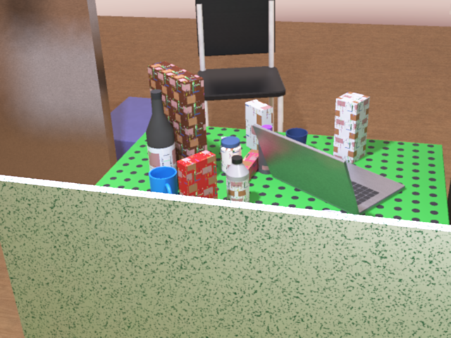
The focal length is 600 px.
Question: The box at (351, 127) vs the surface at (349, 202), which is nearer the lens?
Answer: surface at (349, 202)

Question: The surface at (189, 28) vs the jar at (228, 151), which is nearer the lens?
Answer: jar at (228, 151)

Question: The surface at (328, 116) vs the surface at (29, 15), which is nearer the lens?
Answer: surface at (29, 15)

Question: The surface at (373, 163) vs the bottle at (237, 181), which is nearer the lens?
Answer: bottle at (237, 181)

Question: The laptop at (324, 174) vs the surface at (231, 137), which is nearer the lens?
Answer: laptop at (324, 174)

Question: Looking at this photo, what's the depth of the surface at (141, 153) in meters? Roughly is fine.
Answer: 1.9

